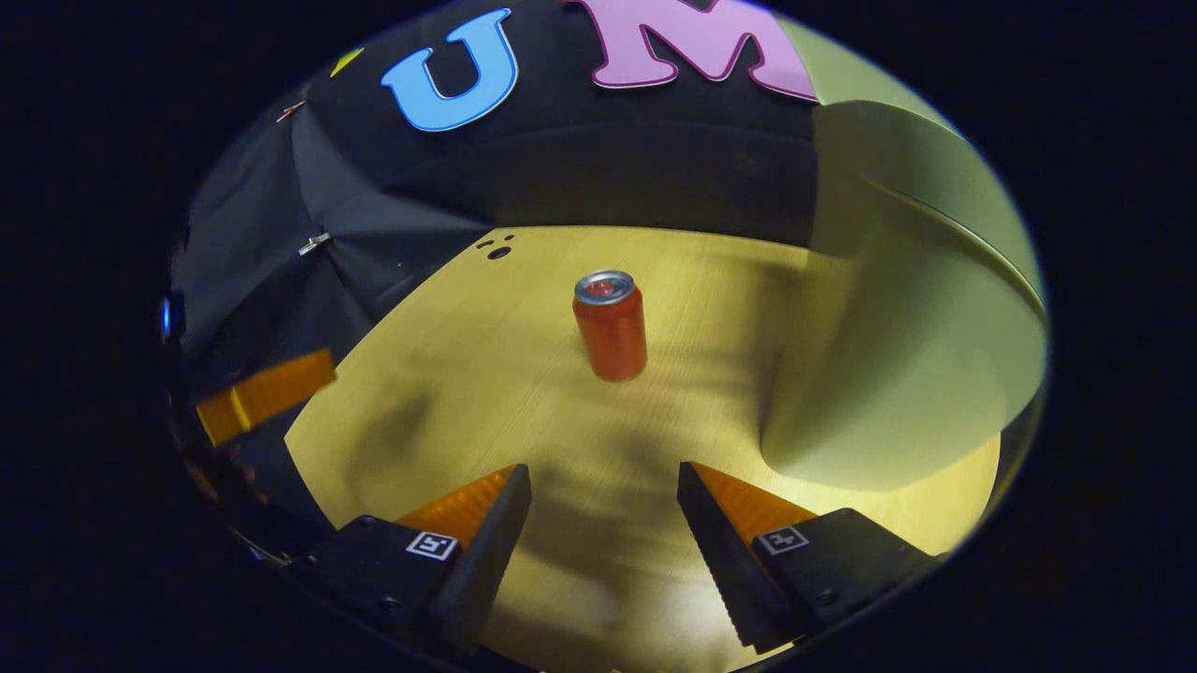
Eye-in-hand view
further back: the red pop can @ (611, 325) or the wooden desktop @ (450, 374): The wooden desktop
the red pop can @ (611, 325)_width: 2.3 inches
